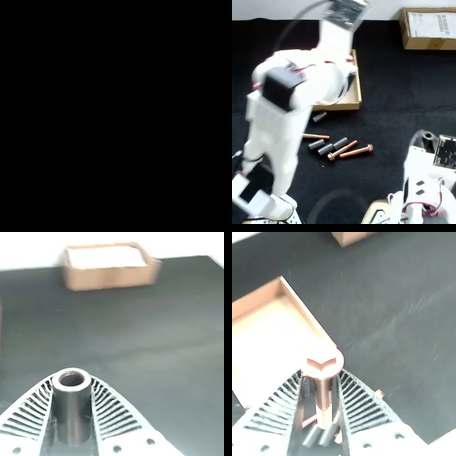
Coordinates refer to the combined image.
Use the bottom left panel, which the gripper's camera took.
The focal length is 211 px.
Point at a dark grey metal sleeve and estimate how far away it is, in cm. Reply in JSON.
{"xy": [71, 419], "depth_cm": 11.1}
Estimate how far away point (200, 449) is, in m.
0.255
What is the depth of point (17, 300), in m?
0.469
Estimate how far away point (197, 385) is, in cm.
31.7
